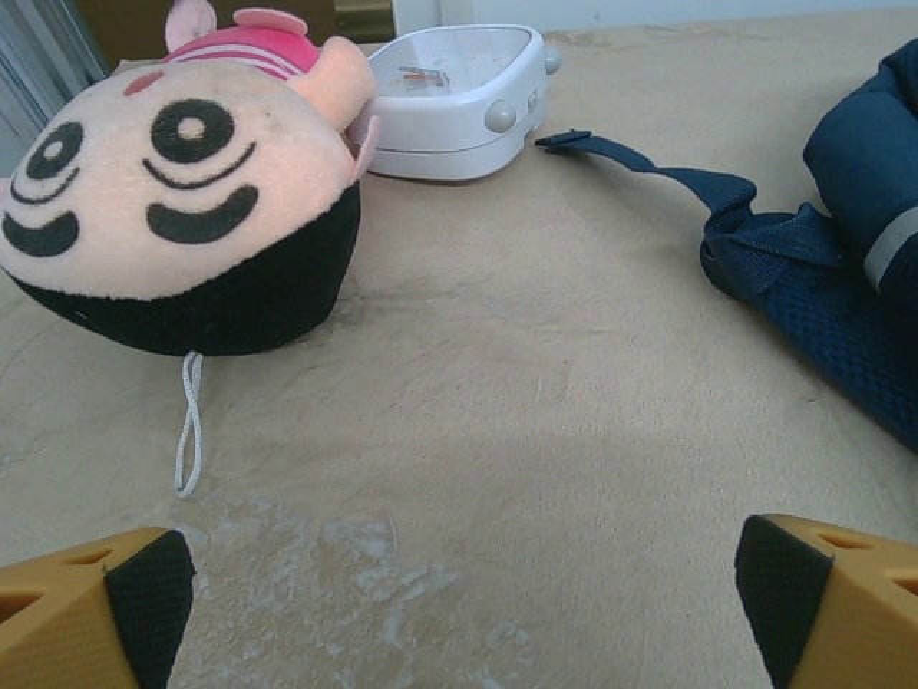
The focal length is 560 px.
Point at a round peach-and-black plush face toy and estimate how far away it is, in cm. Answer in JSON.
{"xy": [180, 216], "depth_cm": 15.3}
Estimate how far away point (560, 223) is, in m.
0.25
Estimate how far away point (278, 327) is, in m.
0.20
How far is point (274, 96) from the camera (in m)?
0.17
